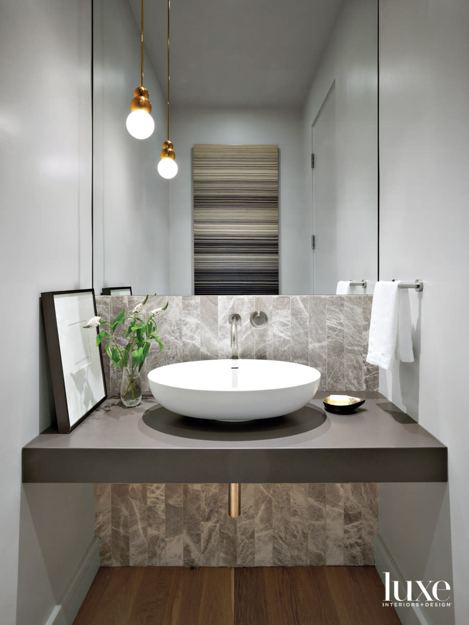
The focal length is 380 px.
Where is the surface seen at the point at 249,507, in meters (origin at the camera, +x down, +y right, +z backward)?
(0.85, 0.07, -1.67)

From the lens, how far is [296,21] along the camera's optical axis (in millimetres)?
1551

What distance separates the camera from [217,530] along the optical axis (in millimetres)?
1670

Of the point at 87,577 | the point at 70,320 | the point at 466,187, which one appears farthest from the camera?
the point at 87,577

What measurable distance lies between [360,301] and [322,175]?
55 centimetres

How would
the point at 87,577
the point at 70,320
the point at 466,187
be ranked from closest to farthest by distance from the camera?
the point at 466,187 < the point at 70,320 < the point at 87,577

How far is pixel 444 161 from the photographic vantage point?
104 cm

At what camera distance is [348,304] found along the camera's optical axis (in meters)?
1.56

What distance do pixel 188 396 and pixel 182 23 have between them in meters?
1.49

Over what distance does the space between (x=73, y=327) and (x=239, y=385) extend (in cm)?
60

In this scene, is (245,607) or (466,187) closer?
(466,187)

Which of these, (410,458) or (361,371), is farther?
(361,371)

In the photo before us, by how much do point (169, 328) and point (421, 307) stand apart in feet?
3.05

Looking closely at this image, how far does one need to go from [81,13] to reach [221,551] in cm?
224

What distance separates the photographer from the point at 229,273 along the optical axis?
61.8 inches

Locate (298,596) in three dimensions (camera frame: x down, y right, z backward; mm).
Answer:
(1115, 253, -1513)

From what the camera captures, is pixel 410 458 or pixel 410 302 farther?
pixel 410 302

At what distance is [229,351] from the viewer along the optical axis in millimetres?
1559

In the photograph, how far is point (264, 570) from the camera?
165 cm

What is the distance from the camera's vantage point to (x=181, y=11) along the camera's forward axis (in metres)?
1.55

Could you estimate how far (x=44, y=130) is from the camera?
44.9 inches

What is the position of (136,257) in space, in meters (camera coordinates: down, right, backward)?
(-0.23, -0.41, -1.61)

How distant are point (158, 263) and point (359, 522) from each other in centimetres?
141
